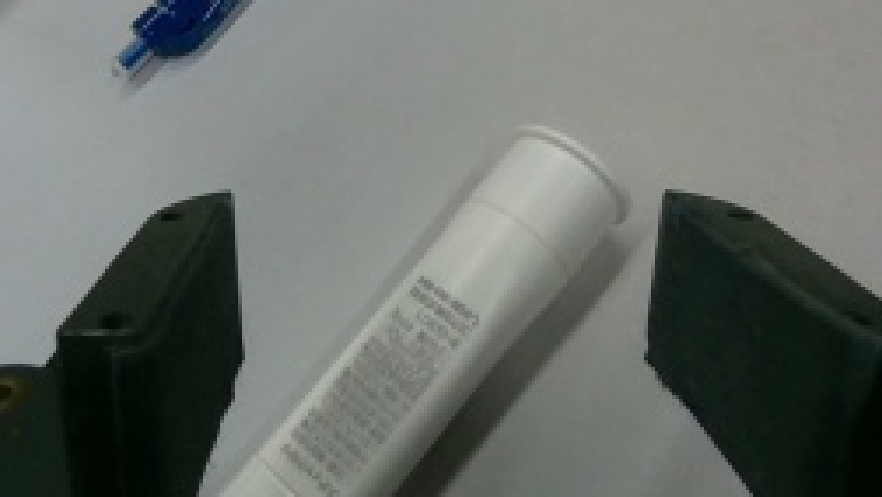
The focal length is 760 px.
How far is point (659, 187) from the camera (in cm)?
15.7
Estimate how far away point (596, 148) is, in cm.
16.4
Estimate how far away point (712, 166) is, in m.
0.157
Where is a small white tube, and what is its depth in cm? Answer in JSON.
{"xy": [432, 358], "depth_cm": 12.6}
